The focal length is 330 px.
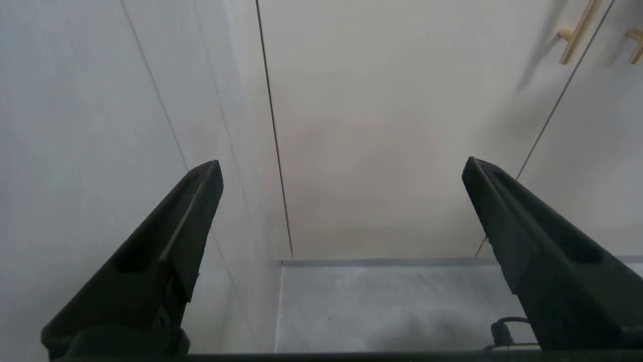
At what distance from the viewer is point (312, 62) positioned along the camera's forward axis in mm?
417

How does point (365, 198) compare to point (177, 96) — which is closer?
point (177, 96)

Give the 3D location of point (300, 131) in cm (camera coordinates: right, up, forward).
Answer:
(-3.0, 8.2, 48.7)

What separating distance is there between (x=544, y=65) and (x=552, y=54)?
0.015m

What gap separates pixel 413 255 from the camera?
726 millimetres

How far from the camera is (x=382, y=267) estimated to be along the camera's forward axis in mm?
797

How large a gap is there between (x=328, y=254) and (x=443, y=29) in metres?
0.493

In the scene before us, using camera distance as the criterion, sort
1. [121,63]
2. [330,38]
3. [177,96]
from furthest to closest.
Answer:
[330,38] > [177,96] > [121,63]

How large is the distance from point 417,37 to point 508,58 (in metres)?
0.123

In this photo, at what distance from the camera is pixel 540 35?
1.275 ft

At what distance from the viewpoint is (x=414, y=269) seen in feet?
2.610

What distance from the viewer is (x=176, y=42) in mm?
237

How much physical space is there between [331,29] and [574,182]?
0.489m

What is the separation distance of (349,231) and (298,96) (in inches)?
12.46

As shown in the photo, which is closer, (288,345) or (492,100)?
(492,100)

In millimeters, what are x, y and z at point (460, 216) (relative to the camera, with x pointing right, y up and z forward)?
(270, -59, 632)

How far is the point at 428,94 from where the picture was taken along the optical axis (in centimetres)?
44.6

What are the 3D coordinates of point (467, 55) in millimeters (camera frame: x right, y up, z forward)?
(184, 164, 407)

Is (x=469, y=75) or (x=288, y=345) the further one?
(x=288, y=345)

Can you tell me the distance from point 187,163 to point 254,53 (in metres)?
0.218

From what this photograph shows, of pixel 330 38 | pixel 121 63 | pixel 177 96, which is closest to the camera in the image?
pixel 121 63

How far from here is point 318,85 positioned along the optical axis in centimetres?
43.7

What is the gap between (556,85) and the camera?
43.5 cm
